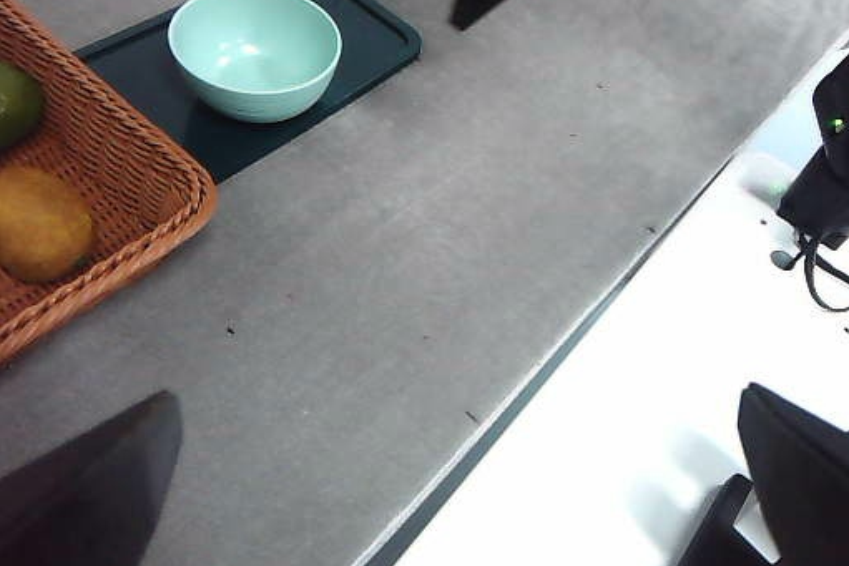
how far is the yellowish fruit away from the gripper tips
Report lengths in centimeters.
38.7 centimeters

